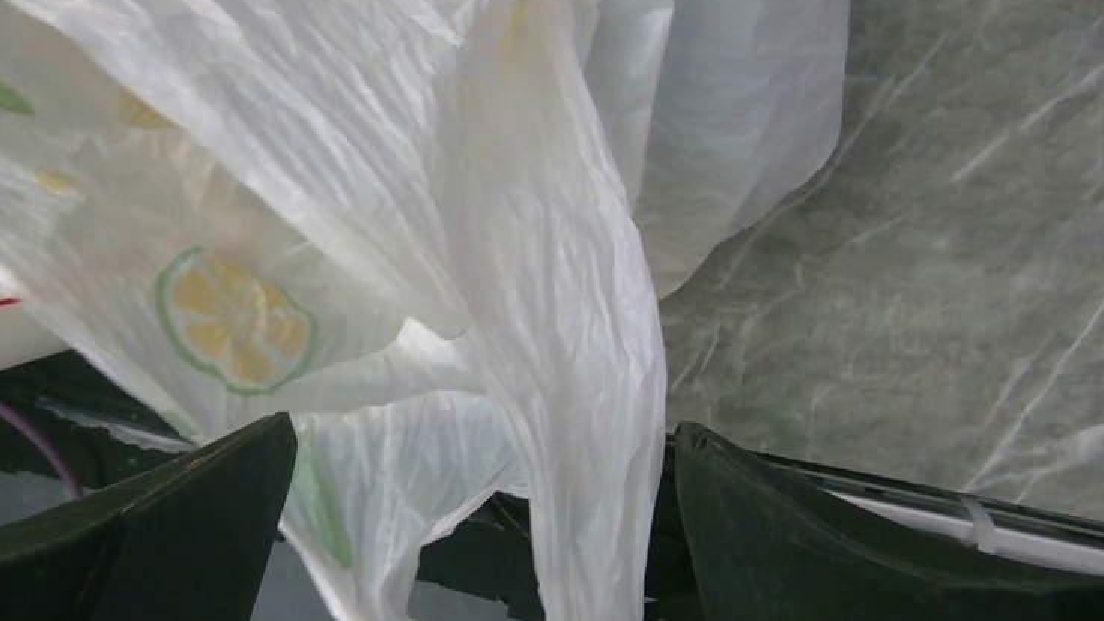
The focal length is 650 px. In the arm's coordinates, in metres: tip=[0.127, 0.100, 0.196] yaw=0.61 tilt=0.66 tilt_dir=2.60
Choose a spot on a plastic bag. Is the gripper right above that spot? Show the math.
Plastic bag: at (282, 185)
Where the gripper would land: (608, 285)
Error right in the image ≈ -0.027 m
Error up in the image ≈ 0.054 m
Image right, in the arm's axes = (cos(yaw), sin(yaw)) = (cos(0.61), sin(0.61)) = (0.820, 0.573)
Image up, in the arm's axes = (-sin(yaw), cos(yaw)) = (-0.573, 0.820)
Move = error right × image right + error up × image up = -0.027 × (0.820, 0.573) + 0.054 × (-0.573, 0.820) = (-0.053, 0.029) m
Goal = tip + move = (0.127, 0.100) + (-0.053, 0.029) = (0.074, 0.129) m
Length of the move = √((-0.053)² + 0.029²) = 0.060 m
Lined up (within 0.02 m)? 0.060 ≥ 0.02, so no
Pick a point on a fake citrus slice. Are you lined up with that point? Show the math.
Fake citrus slice: at (241, 331)
Where the gripper would land: (608, 285)
Error right in the image ≈ -0.121 m
Error up in the image ≈ -0.004 m
Image right, in the arm's axes = (cos(yaw), sin(yaw)) = (cos(0.61), sin(0.61)) = (0.820, 0.573)
Image up, in the arm's axes = (-sin(yaw), cos(yaw)) = (-0.573, 0.820)
Move = error right × image right + error up × image up = -0.121 × (0.820, 0.573) + (-0.004) × (-0.573, 0.820) = (-0.097, -0.073) m
Goal = tip + move = (0.127, 0.100) + (-0.097, -0.073) = (0.030, 0.027) m
Length of the move = √((-0.097)² + (-0.073)²) = 0.121 m
Lined up (within 0.02 m)? 0.121 ≥ 0.02, so no
